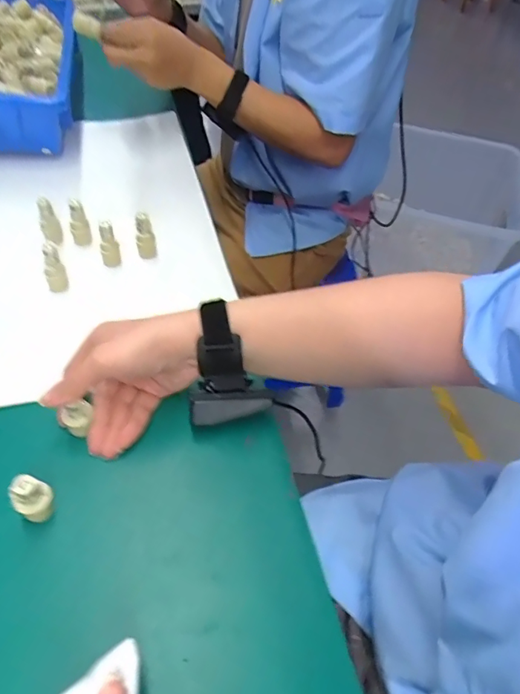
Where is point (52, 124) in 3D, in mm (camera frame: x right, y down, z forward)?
(-265, -284, 614)

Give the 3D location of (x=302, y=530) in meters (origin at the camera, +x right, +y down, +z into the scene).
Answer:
(0.033, 0.140, 0.364)

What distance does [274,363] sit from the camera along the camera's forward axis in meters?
0.37

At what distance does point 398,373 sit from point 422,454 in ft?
1.82

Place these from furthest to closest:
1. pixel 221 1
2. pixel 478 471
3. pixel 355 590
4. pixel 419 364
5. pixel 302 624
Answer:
pixel 221 1 > pixel 478 471 > pixel 355 590 > pixel 419 364 > pixel 302 624

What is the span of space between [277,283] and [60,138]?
0.39 meters

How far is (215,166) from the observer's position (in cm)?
95.1

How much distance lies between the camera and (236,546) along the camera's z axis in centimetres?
34.9

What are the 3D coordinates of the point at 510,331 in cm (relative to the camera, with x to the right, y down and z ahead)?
(14.9, -0.9, 28.6)

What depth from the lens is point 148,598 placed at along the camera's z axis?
0.32m

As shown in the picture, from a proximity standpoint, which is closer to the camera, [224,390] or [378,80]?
[224,390]

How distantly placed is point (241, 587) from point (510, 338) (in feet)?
0.79

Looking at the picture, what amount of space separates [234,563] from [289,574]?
0.04 metres

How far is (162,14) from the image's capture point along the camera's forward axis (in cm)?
74.8

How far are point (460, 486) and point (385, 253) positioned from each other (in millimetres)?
1224

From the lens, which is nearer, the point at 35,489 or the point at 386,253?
the point at 35,489

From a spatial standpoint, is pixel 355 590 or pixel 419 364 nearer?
pixel 419 364

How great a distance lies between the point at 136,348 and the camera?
0.36 meters

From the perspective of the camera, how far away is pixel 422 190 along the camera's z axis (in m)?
1.67

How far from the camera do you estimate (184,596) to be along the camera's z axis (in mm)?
323

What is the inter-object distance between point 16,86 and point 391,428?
0.77m

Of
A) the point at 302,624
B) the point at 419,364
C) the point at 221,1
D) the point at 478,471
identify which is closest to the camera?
the point at 302,624

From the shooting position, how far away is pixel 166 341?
0.36 m
